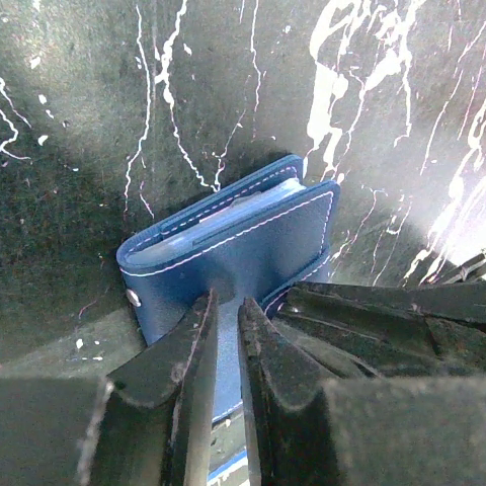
1. How far is the blue cover located at (264, 253) laterally from where the fingertips are?
1.4 cm right
2. Quick check: fingertips to the blue cover located at (264, 253), along the approach axis, how far?
About 1.1 cm
